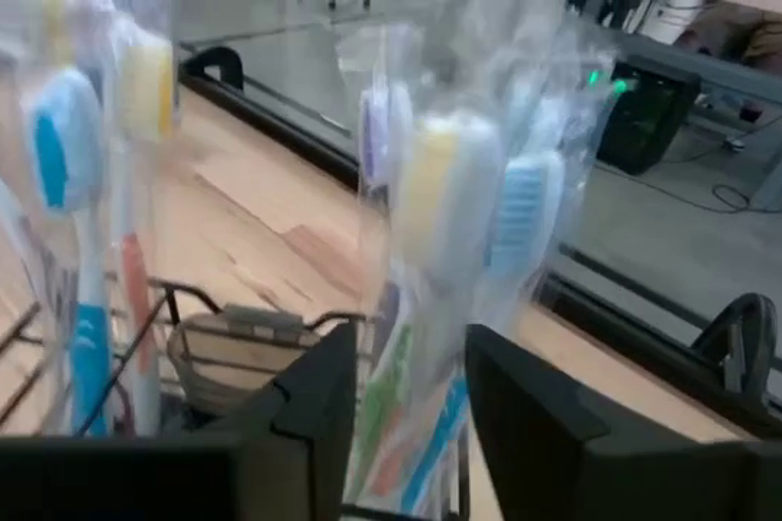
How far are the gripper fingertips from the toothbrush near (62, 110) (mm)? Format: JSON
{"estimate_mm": 89}
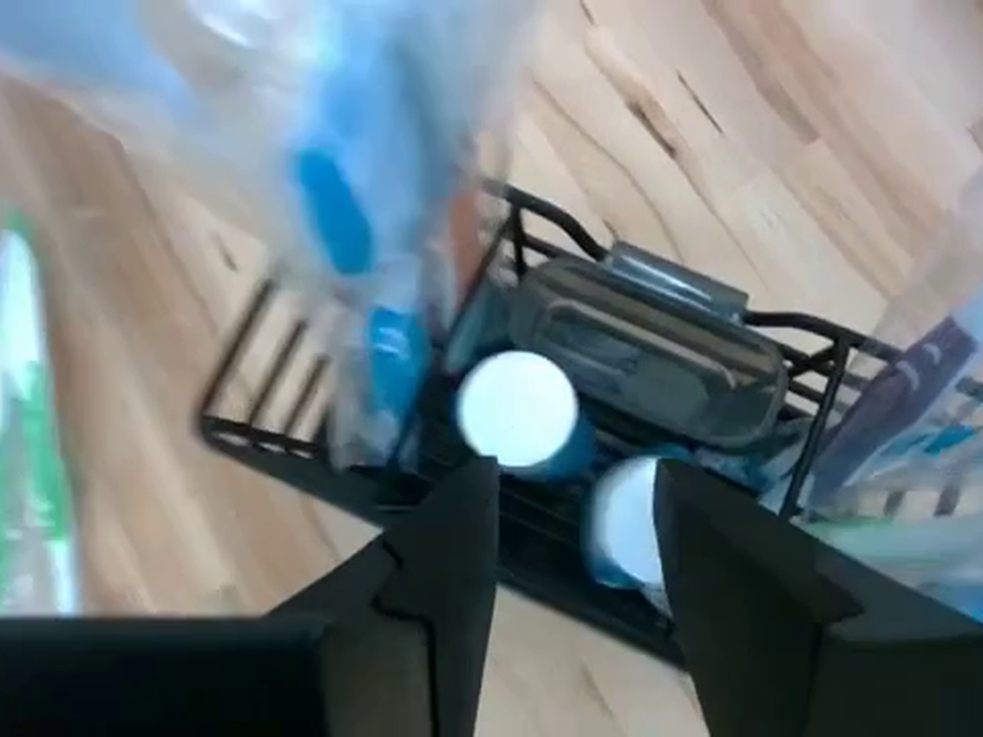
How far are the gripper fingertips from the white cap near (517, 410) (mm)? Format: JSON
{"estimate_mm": 24}
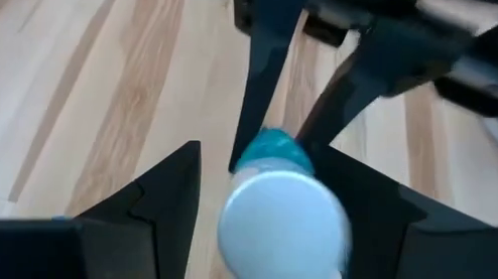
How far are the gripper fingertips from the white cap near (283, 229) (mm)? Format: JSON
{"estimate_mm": 52}
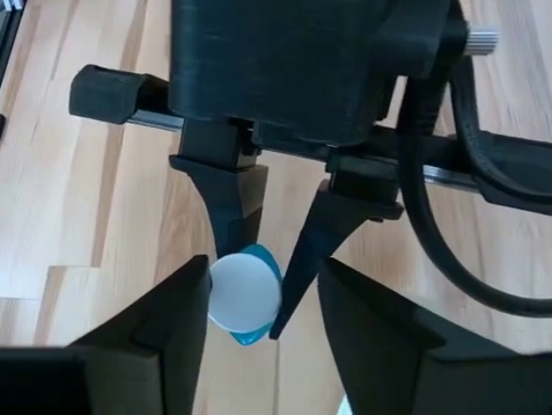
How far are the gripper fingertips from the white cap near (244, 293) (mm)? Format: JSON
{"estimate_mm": 9}
